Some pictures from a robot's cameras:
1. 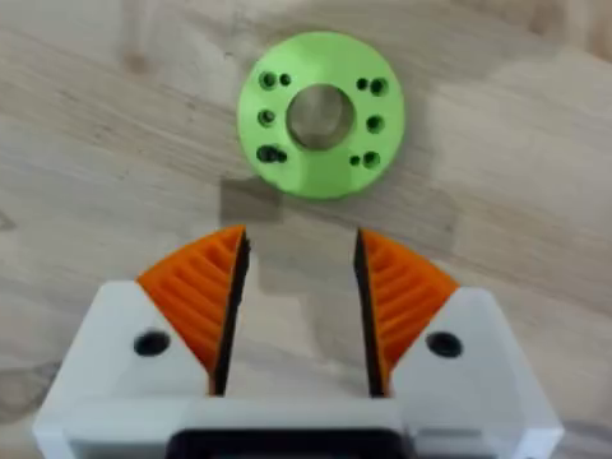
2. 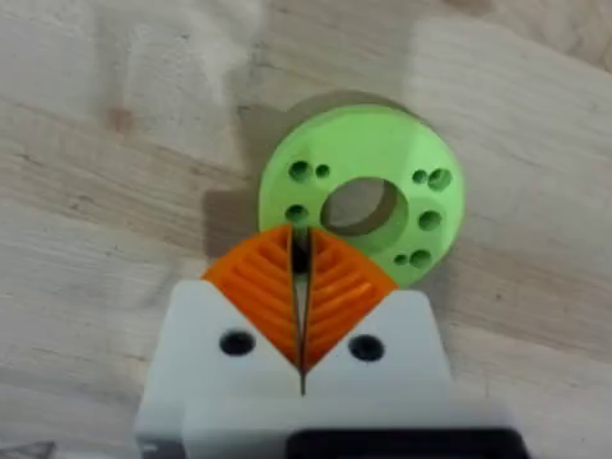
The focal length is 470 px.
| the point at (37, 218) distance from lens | 0.208 m |
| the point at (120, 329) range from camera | 0.240 m |
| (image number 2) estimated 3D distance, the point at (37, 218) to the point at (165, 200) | 0.059 m |
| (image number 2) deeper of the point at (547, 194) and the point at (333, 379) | the point at (547, 194) |
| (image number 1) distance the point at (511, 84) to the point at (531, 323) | 0.153 m |
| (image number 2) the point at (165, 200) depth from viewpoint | 0.209 m |
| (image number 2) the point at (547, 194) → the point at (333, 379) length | 0.163 m |
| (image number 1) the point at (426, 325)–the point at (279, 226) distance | 0.156 m |
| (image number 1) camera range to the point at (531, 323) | 0.309 m |
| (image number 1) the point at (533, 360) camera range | 0.318 m |
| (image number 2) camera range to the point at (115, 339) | 0.243 m |
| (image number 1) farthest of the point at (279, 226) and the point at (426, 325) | the point at (279, 226) |
